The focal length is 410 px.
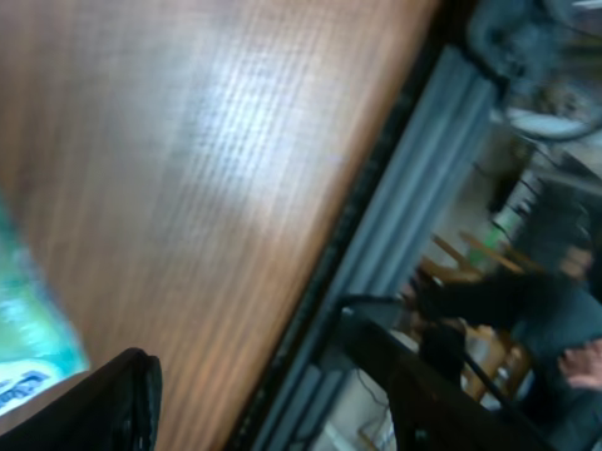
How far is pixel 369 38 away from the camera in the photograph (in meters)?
0.17

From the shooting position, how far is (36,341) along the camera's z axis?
0.379ft

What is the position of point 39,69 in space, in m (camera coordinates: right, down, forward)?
(-0.075, -0.045, 0.111)

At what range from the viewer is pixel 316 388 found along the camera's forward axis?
0.23 meters

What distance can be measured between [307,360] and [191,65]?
0.516 feet

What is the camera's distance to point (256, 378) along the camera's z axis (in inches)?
9.16

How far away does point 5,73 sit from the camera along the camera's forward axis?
10.6 cm

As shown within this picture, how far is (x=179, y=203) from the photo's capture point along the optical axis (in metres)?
0.16

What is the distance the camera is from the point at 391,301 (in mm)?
234

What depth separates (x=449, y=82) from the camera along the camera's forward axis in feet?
0.62

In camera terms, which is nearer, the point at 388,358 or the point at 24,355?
the point at 24,355

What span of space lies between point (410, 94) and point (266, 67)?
0.247 ft

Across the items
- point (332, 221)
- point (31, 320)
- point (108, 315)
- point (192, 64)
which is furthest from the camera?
point (332, 221)

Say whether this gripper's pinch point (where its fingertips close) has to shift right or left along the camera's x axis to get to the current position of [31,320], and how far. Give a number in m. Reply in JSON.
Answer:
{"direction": "left", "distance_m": 0.070}

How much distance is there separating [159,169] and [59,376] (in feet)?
0.25

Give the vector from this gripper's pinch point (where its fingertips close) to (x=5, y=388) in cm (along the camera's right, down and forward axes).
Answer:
(-8.1, 1.6, 2.1)

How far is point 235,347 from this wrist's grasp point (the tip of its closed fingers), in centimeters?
12.2

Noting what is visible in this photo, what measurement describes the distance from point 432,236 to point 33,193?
19.4 cm

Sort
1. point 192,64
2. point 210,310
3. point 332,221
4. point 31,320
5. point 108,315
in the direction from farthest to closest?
point 332,221 > point 210,310 > point 108,315 > point 192,64 > point 31,320

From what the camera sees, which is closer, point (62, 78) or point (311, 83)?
point (62, 78)

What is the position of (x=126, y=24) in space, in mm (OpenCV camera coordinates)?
(-53, -61, 119)

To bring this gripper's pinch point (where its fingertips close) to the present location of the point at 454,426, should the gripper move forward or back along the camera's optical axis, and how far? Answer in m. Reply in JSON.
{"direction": "back", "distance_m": 0.028}

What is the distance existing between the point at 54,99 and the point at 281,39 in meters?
0.08

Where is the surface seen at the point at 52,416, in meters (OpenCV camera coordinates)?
(-0.038, 0.029, 0.059)

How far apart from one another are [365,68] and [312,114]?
0.03 m

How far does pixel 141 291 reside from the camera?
0.532ft
